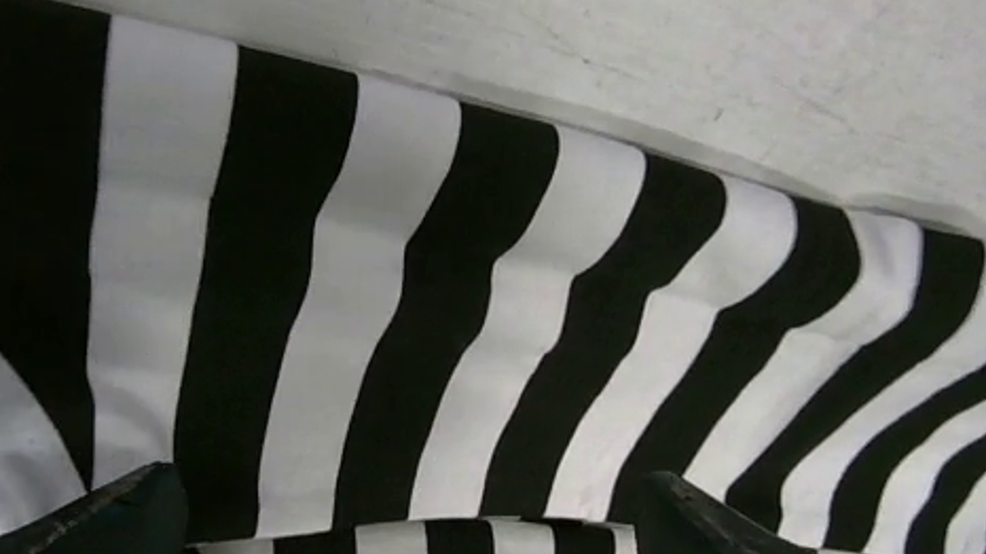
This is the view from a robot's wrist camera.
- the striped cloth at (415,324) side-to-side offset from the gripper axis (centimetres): right: 0.1
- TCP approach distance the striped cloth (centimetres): 4.3
